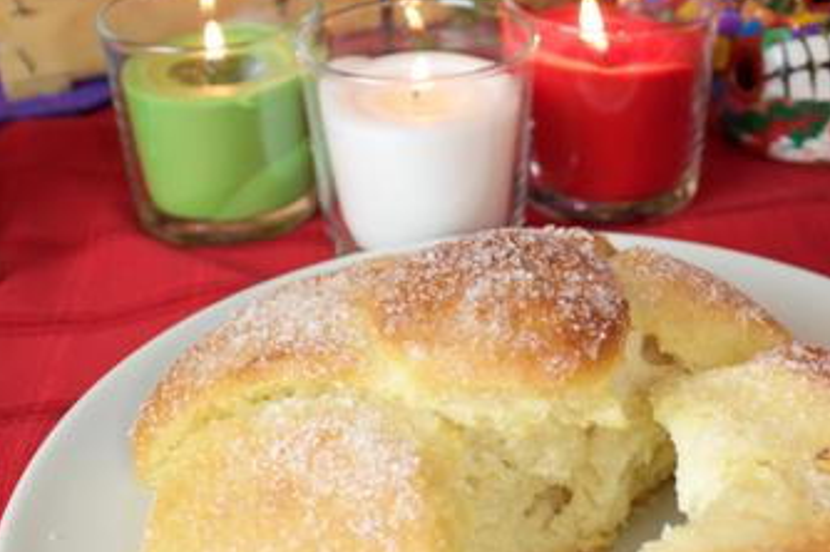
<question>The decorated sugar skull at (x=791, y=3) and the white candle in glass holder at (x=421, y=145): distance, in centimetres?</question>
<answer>15.3 cm.</answer>
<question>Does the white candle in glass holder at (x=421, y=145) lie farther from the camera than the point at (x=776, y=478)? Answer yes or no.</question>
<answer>Yes.</answer>
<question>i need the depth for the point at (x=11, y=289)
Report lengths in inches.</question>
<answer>24.2 in.</answer>
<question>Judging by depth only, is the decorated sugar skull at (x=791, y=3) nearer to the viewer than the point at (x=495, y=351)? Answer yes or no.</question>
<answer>No.</answer>
